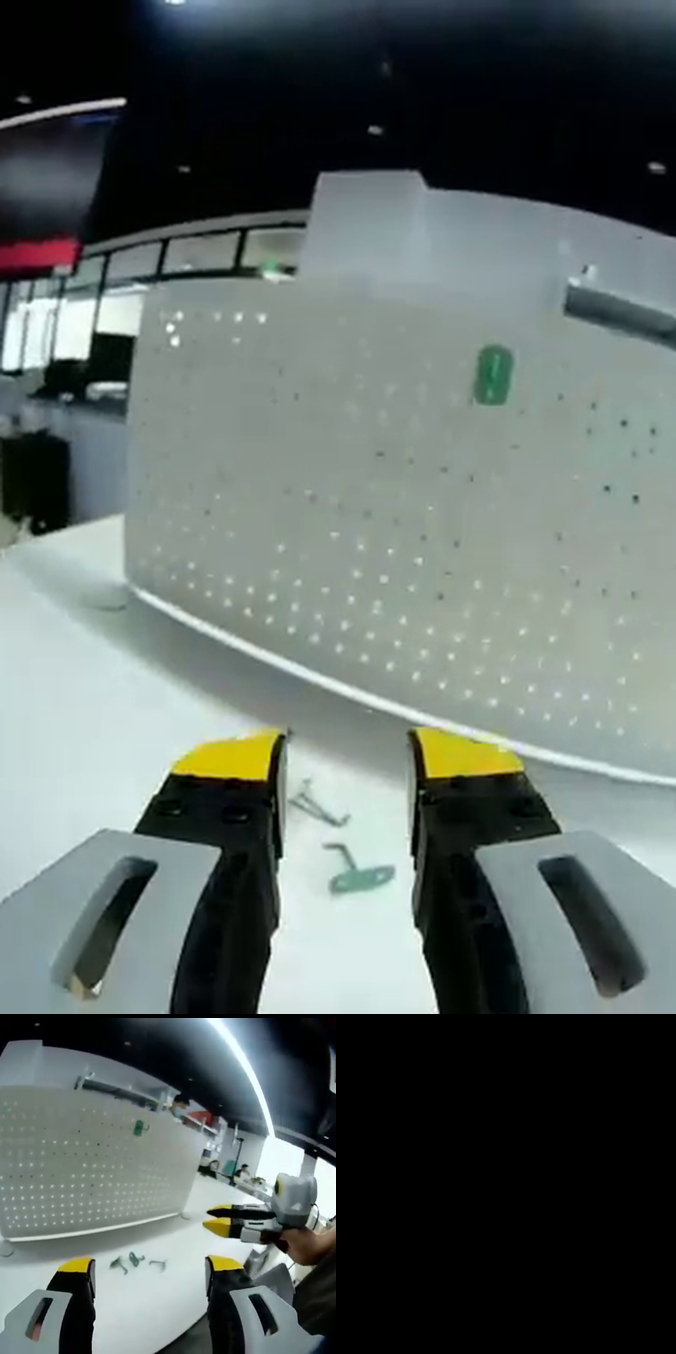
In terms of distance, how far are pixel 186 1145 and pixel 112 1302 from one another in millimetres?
526

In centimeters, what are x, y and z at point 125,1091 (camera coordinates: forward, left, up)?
(209.6, 66.7, 163.2)

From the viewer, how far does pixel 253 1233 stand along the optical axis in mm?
184

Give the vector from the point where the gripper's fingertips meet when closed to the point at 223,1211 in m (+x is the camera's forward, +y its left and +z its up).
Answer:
(0.133, -0.121, 0.009)

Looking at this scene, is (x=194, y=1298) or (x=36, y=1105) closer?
(x=36, y=1105)

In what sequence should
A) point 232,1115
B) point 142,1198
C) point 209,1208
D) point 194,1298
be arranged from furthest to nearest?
point 232,1115
point 209,1208
point 142,1198
point 194,1298

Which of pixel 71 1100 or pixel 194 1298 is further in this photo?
pixel 194 1298

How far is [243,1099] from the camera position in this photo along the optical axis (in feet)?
9.963

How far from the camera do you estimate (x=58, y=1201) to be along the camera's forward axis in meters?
0.282

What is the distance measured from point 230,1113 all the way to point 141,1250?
4.922 meters

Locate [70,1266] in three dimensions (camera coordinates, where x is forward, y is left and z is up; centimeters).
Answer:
(7.2, 6.3, -5.4)

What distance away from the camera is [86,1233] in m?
0.369

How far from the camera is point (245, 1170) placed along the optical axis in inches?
162.38

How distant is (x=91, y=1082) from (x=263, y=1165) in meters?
5.065

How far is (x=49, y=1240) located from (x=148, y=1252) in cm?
28.3

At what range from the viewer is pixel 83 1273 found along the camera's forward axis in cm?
6.9

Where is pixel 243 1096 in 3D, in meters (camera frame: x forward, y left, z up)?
(2.885, -1.991, 2.229)

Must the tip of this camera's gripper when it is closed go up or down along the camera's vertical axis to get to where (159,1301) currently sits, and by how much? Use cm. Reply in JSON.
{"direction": "down", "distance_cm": 18.9}

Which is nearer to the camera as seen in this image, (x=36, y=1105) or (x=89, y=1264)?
(x=89, y=1264)

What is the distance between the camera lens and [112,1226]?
0.435 metres

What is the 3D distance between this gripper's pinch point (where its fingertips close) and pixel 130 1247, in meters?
0.302

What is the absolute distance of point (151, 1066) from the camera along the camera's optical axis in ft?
7.965

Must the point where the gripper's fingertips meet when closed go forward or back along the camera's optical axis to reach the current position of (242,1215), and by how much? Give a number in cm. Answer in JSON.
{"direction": "forward", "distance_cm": 11.8}

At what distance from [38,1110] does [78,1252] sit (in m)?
0.344

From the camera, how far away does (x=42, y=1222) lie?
0.861 ft

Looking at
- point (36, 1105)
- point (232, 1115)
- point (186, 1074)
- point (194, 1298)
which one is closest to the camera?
point (36, 1105)

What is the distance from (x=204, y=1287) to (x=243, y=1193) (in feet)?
5.566
